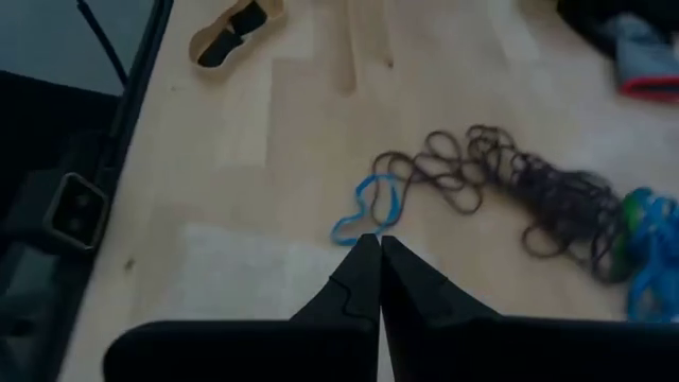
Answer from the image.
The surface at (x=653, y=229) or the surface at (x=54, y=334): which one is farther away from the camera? The surface at (x=653, y=229)
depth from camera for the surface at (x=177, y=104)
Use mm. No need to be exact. ~323 mm
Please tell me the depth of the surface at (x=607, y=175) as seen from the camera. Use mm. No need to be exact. ~312 mm
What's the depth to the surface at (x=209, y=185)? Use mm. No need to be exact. ~283 mm
